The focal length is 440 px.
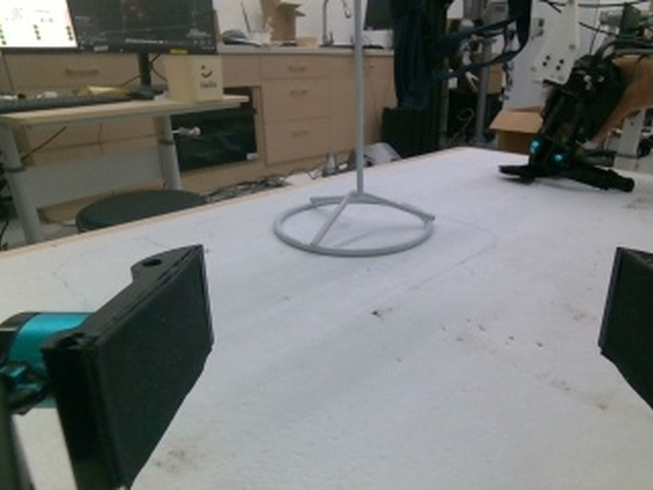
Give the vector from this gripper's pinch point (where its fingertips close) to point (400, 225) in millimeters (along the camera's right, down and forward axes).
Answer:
(47, -25, 274)

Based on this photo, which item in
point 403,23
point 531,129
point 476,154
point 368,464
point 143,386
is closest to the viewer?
point 143,386

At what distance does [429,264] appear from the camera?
0.312 m

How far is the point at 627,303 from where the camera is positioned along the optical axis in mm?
82

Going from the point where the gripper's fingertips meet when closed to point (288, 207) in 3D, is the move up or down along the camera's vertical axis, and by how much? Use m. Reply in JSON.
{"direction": "up", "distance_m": 0.045}

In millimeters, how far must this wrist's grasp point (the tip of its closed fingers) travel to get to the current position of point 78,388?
74

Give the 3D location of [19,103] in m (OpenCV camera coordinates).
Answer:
(-0.879, -0.408, 1.339)

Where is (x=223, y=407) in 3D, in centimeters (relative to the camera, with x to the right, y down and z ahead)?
(-4.3, 6.9, 19.1)

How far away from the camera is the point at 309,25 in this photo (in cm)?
317.9

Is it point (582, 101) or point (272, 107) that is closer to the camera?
point (582, 101)

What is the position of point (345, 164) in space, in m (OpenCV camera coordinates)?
(0.145, -0.578, 3.182)

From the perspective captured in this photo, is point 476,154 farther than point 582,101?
Yes

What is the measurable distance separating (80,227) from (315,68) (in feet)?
7.553

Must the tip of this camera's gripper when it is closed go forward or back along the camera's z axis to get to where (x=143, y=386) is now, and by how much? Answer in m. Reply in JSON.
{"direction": "back", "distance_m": 0.042}

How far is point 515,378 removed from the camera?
0.647 feet

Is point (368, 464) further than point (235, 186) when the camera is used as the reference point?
No

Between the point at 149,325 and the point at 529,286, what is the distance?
10.22 inches

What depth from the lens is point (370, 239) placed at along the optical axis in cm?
35.9

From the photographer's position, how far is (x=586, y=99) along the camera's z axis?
47.8 centimetres

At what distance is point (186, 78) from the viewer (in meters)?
1.560

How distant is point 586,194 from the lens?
18.06 inches

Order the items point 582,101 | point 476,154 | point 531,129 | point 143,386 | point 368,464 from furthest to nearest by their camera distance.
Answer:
point 531,129 → point 476,154 → point 582,101 → point 368,464 → point 143,386

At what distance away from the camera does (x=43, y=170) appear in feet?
5.384

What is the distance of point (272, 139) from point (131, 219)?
201.7 cm

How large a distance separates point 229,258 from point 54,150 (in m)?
2.300

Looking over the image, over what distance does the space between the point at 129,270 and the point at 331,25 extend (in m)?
3.344

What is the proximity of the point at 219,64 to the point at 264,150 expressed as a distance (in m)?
1.332
